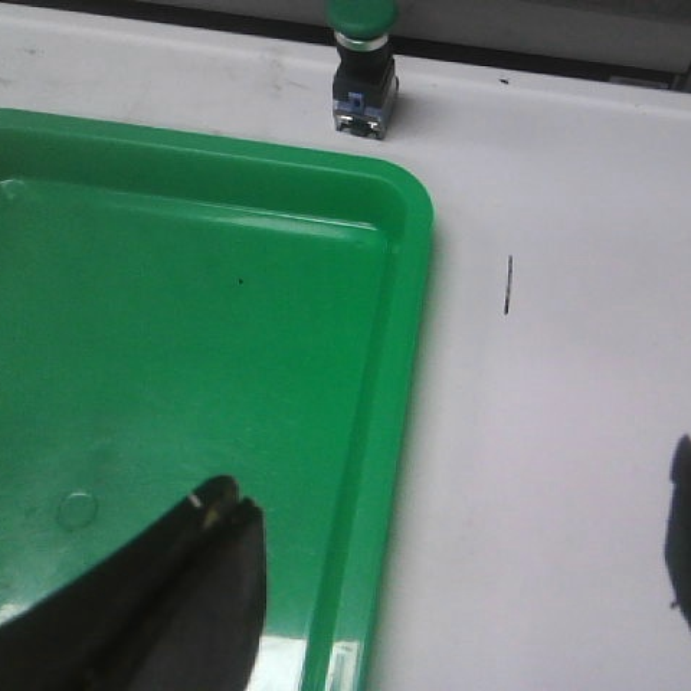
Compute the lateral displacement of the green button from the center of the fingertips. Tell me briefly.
Close to 4.8 cm left.
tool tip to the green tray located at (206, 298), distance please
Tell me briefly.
Looks like 27.6 cm.
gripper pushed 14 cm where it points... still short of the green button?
yes
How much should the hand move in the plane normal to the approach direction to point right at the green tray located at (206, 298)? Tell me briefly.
You'd move 12.6 cm left and 4.1 cm down.
